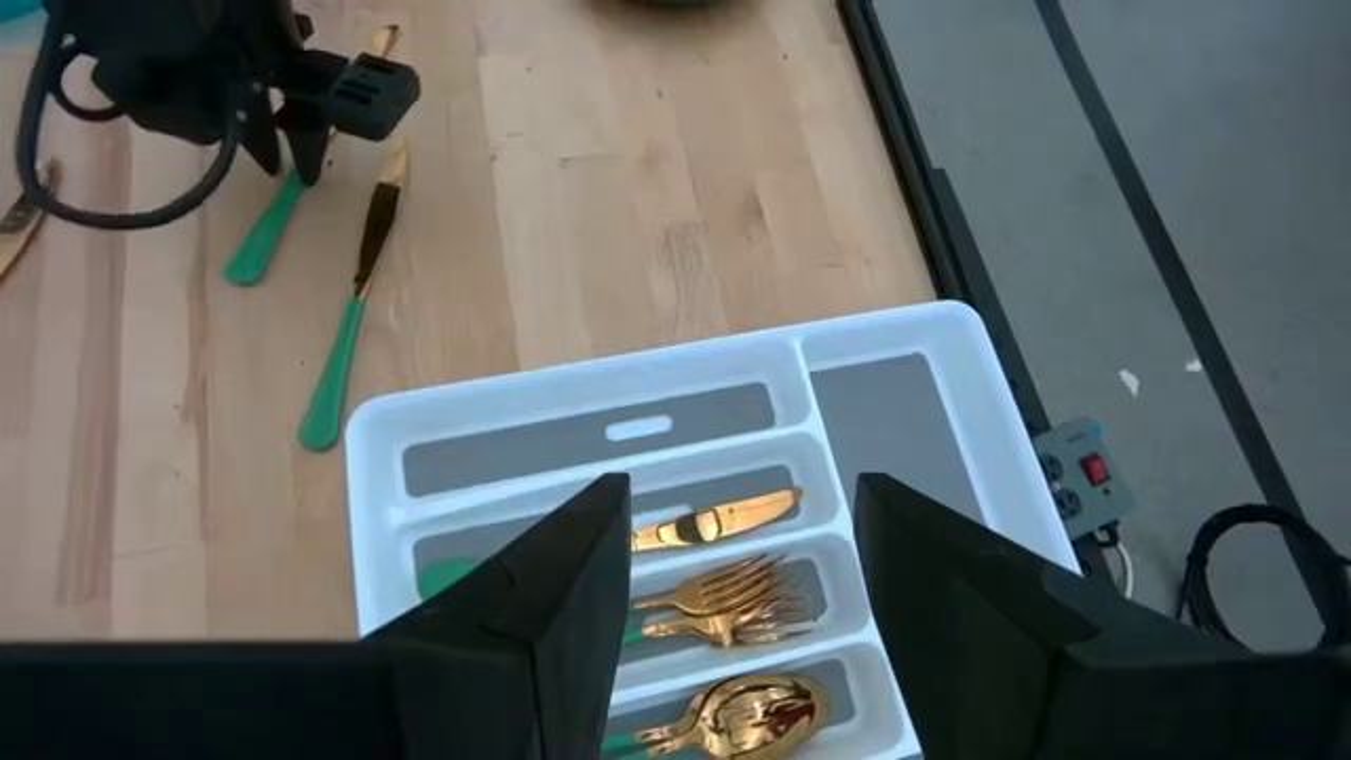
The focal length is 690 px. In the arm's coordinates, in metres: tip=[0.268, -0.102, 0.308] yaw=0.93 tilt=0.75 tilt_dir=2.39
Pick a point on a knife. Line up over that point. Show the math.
Knife: at (718, 514)
Going straight down, the gripper lands at: (642, 616)
Error right in the picture ~ 0.044 m
Error up in the picture ~ 0.059 m
Picture right, in the arm's axes = (cos(yaw), sin(yaw)) = (cos(0.93), sin(0.93)) = (0.598, 0.802)
Picture up, in the arm's axes = (-sin(yaw), cos(yaw)) = (-0.802, 0.598)
Move = error right * picture right + error up * picture up = 0.044 * (0.598, 0.802) + 0.059 * (-0.802, 0.598) = (-0.021, 0.071) m
New position = tip + move = (0.268, -0.102) + (-0.021, 0.071) = (0.247, -0.031) m
Length of the move = sqrt((-0.021)**2 + 0.071**2) = 0.074 m
Lined up before the move (within 0.02 m)? 0.074 >= 0.02, so no
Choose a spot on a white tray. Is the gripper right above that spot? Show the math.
White tray: at (887, 362)
Going straight down, the gripper lands at: (642, 616)
Error right in the picture ~ 0.161 m
Error up in the picture ~ 0.165 m
Picture right, in the arm's axes = (cos(yaw), sin(yaw)) = (cos(0.93), sin(0.93)) = (0.598, 0.802)
Picture up, in the arm's axes = (-sin(yaw), cos(yaw)) = (-0.802, 0.598)
Move = error right * picture right + error up * picture up = 0.161 * (0.598, 0.802) + 0.165 * (-0.802, 0.598) = (-0.036, 0.228) m
New position = tip + move = (0.268, -0.102) + (-0.036, 0.228) = (0.232, 0.126) m
Length of the move = sqrt((-0.036)**2 + 0.228**2) = 0.231 m
Lined up (within 0.02 m)? 0.231 >= 0.02, so no
